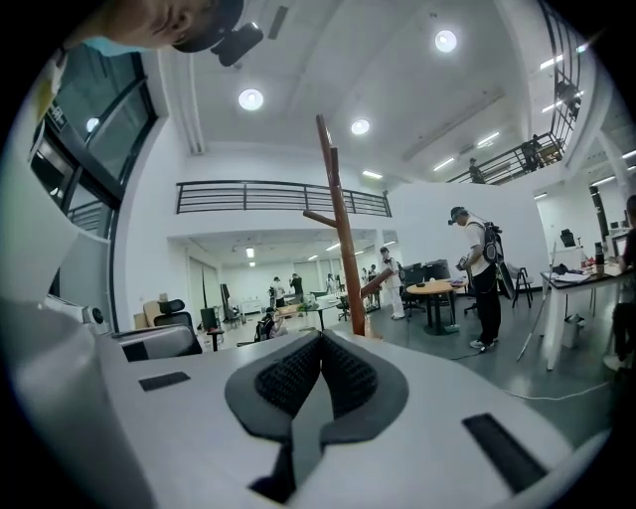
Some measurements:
Input: The spot at <340, 218> and the spot at <239, 144>: distance?
Output: That's roughly 5.00 meters.
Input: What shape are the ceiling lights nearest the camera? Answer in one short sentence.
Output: They are round.
Input: which one closer to camera, the spot at <340, 218> or the spot at <432, 159>?
Output: The spot at <340, 218> is closest.
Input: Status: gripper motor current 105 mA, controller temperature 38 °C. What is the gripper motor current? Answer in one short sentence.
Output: The gripper motor current is 105 mA.
Input: Please compute the straight-line distance between the spot at <432, 159> and the spot at <392, 341>.
Output: Just about 7.25 meters.
Input: How far does the spot at <239, 144> lie from the point of view of this shot?
Output: The camera is 3.44 meters from the spot at <239, 144>.
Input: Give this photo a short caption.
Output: Gripper's view of a busy two-level workspace
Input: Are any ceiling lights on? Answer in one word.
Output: Yes
